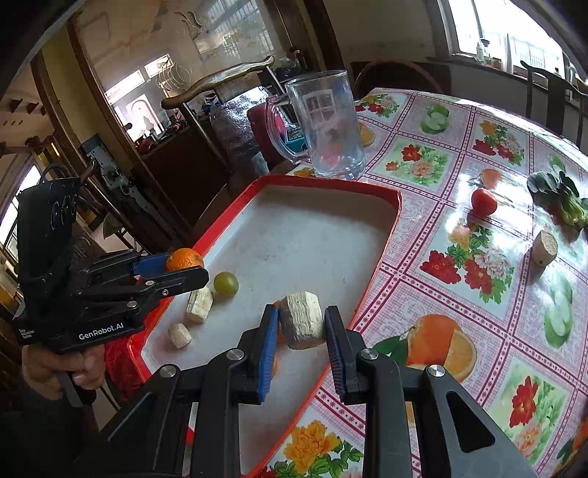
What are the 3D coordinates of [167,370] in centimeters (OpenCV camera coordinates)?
(-4.9, 4.3, 6.4)

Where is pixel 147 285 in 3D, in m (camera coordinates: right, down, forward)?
(-0.105, 0.023, 0.130)

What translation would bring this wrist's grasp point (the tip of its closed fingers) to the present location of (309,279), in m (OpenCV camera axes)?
(0.008, -0.010, 0.089)

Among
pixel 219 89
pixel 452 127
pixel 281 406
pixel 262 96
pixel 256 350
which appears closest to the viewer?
pixel 256 350

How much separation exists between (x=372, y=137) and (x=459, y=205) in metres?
0.19

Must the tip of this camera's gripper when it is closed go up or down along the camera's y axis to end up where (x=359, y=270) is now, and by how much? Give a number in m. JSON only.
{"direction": "up", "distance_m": 0.020}

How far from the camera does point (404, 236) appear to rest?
218 mm

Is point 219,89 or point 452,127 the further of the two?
point 219,89

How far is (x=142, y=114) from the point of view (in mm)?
3205

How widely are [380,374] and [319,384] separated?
79 mm

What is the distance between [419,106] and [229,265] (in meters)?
0.43

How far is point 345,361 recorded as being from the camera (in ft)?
0.25

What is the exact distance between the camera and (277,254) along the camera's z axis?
0.25 m

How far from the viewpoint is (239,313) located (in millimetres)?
216

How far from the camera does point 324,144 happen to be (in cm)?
27.3

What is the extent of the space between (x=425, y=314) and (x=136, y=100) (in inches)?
216.91

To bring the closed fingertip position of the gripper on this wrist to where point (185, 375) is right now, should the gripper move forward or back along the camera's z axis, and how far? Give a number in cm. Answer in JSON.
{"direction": "back", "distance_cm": 6.1}

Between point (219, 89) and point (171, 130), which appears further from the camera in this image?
point (171, 130)

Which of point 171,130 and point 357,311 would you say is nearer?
point 357,311

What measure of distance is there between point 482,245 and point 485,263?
0.074 feet

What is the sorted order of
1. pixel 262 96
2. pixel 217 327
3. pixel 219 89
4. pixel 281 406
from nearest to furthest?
1. pixel 281 406
2. pixel 217 327
3. pixel 219 89
4. pixel 262 96

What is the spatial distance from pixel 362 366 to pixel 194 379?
0.06m

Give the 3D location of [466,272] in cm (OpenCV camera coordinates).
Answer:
(15.7, 1.8, 17.1)

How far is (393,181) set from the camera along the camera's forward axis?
278 mm

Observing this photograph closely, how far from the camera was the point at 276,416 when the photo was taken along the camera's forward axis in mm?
144

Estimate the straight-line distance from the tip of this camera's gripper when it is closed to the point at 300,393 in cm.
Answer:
7.6

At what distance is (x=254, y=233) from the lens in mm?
285
